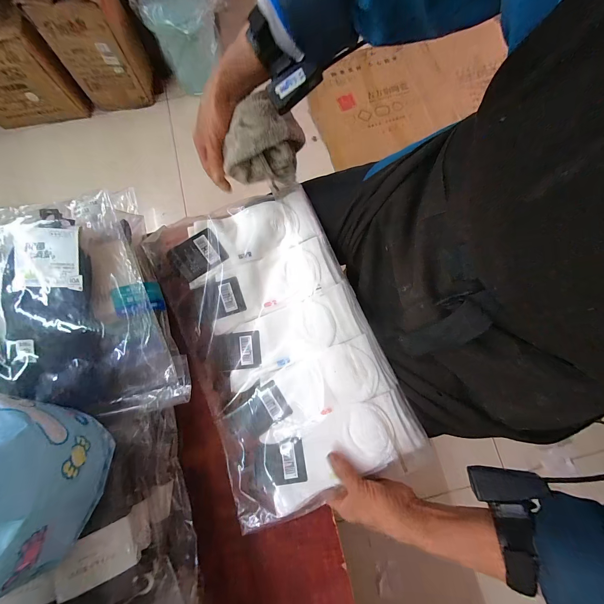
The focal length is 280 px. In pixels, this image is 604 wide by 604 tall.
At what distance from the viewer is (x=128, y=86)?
1.081 meters

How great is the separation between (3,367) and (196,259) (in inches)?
9.99

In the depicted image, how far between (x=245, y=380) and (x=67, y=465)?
20.6 centimetres

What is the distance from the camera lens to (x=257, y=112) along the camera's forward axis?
0.362 m

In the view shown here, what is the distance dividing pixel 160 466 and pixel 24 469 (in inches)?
5.73

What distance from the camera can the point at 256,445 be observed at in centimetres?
39.1

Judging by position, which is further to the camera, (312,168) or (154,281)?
(312,168)

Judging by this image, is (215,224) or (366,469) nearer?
(366,469)

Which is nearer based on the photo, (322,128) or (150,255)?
(150,255)

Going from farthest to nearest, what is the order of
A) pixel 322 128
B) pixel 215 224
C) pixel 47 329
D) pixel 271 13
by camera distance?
pixel 322 128
pixel 215 224
pixel 47 329
pixel 271 13

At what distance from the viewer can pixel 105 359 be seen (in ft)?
1.149

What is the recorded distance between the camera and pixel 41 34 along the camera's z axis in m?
0.895

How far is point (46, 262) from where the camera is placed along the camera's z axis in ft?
1.077

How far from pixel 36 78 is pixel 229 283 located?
129.5 centimetres

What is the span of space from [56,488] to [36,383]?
14.4 centimetres

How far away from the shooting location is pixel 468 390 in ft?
1.087

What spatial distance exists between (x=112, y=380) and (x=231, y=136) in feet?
1.139

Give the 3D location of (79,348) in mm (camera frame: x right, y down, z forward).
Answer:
(-273, 57, 341)

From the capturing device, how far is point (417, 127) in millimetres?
1070

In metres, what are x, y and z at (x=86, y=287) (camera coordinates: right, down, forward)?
(-0.266, -0.017, 0.343)

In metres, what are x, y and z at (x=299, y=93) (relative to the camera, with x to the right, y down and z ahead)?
(-0.003, -0.271, 0.361)

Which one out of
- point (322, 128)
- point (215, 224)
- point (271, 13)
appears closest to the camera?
point (271, 13)

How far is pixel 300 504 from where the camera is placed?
35.9 cm
